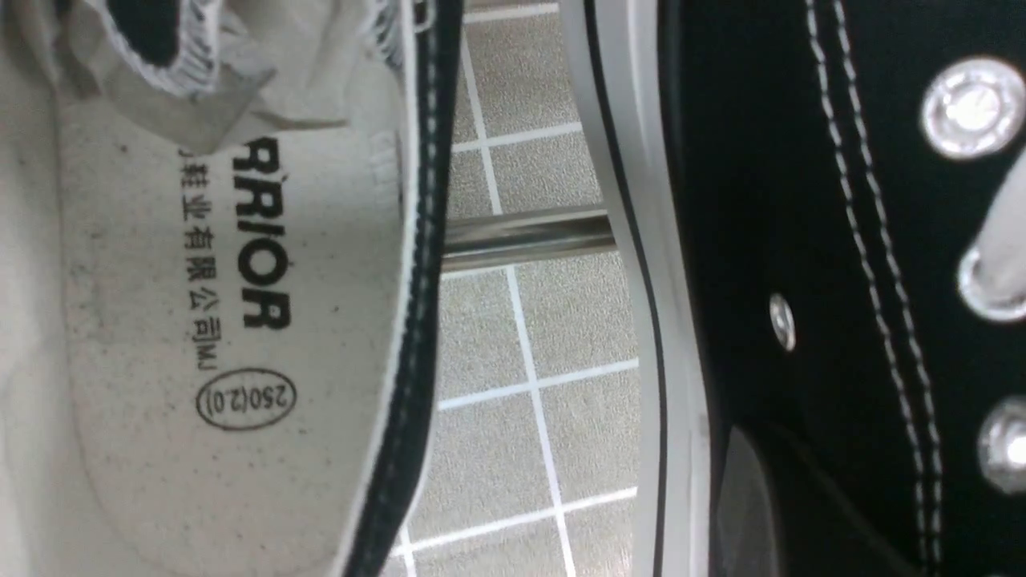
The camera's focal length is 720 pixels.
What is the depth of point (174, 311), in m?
0.13
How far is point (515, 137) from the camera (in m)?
0.24
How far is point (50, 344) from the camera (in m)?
0.12
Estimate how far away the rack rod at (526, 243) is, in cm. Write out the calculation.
Physical size ≈ 1.7 cm
Edges: (523, 211), (529, 261)
Size in pixels = √((529 - 523)² + (261 - 211)²) = 50 px
Distance from the camera = focal length × physical size / size in pixels = 720 × 1.7 / 50 = 24.5 cm
